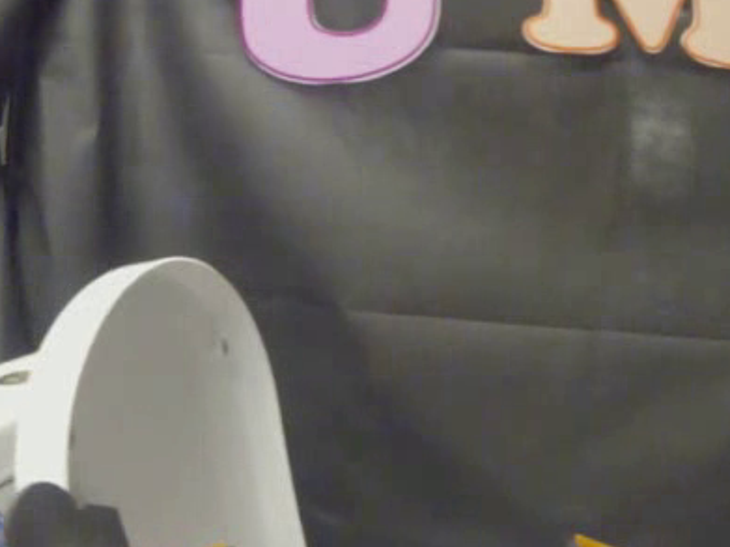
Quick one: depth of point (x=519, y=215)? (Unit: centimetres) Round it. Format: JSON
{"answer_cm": 76}
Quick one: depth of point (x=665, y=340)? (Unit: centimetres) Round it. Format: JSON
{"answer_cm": 74}
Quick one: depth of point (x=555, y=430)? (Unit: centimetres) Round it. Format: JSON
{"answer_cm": 77}
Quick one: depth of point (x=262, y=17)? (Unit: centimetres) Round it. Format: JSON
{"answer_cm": 80}
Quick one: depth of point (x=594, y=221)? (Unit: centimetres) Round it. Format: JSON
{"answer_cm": 75}
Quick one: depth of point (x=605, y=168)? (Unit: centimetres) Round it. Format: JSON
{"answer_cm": 74}
